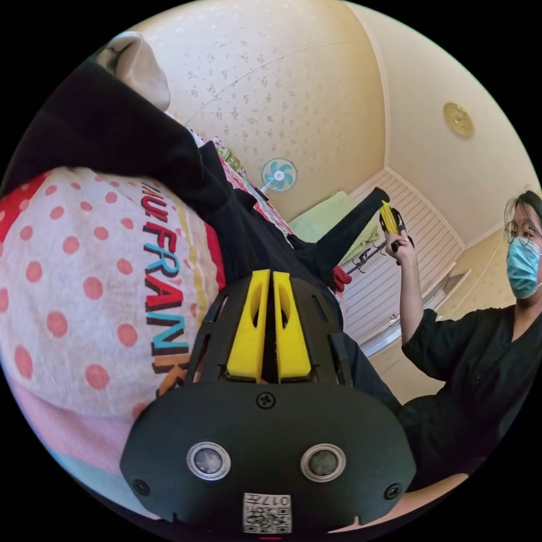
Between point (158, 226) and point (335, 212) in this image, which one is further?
point (335, 212)

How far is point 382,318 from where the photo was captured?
2592 mm

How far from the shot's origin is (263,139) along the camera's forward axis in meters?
1.541

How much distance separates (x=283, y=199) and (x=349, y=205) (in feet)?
4.435

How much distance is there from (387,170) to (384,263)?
8.050 ft

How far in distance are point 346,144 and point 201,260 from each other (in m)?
3.160

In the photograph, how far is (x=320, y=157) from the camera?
6.833 ft

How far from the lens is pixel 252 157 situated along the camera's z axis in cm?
169.8

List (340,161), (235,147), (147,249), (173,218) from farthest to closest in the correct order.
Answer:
(340,161) → (235,147) → (173,218) → (147,249)

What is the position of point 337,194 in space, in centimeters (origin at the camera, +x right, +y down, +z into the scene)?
(129.2, -167.8, 289.7)

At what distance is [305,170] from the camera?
2.215 metres

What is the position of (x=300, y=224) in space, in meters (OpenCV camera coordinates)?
(0.497, -0.991, 2.965)

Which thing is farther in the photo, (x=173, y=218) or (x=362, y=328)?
(x=362, y=328)

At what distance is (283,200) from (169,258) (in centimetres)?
277.9

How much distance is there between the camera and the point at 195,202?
200mm

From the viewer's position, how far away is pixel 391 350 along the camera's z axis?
1.560 metres

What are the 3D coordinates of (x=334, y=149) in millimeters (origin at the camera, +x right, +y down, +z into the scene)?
(984, -2076, 2029)

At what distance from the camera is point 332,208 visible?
9.345 ft

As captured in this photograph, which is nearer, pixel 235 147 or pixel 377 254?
pixel 235 147

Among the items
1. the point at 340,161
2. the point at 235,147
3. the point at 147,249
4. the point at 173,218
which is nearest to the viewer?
the point at 147,249

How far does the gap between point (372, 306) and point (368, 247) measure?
3.815ft

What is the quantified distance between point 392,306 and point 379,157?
3241 millimetres

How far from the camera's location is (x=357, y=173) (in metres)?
2.690
